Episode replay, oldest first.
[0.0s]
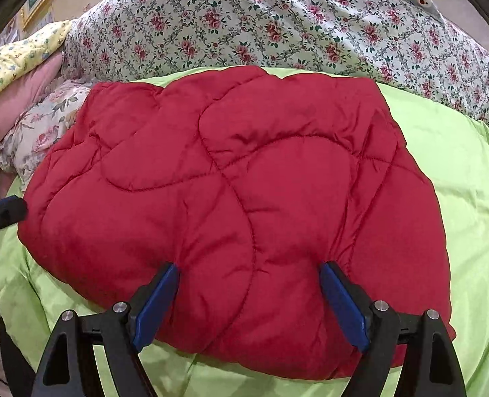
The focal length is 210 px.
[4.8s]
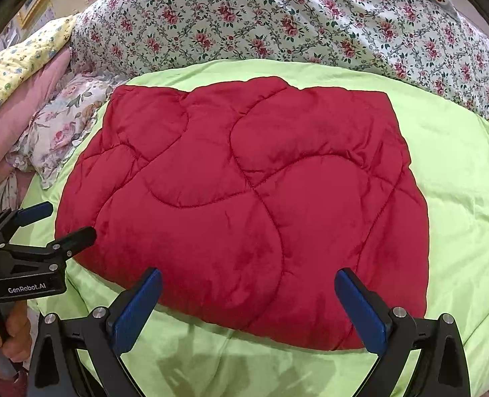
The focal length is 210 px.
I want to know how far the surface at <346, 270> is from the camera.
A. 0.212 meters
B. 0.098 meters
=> B. 0.098 meters
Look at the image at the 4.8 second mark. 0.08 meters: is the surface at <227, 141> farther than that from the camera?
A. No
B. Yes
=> B. Yes
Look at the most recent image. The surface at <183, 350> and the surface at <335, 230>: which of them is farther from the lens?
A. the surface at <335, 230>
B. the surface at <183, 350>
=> B. the surface at <183, 350>
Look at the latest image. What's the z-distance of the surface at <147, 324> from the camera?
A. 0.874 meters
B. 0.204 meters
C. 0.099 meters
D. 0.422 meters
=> B. 0.204 meters
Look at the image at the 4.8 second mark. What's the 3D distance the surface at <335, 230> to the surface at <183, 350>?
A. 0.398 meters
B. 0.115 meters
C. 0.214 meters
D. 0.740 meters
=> C. 0.214 meters
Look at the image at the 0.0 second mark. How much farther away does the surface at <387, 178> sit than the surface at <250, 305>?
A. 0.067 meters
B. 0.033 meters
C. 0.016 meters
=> B. 0.033 meters
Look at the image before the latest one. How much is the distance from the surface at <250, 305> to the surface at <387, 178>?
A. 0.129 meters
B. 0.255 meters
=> A. 0.129 meters
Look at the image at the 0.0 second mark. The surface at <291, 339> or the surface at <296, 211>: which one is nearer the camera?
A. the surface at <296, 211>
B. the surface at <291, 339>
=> B. the surface at <291, 339>
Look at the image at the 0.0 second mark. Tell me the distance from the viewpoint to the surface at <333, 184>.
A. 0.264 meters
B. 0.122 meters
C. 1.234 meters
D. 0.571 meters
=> B. 0.122 meters
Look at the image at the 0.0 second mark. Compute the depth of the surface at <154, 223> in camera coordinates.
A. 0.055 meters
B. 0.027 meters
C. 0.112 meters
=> C. 0.112 meters
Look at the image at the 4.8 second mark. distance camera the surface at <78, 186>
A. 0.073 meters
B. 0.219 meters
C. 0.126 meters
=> B. 0.219 meters
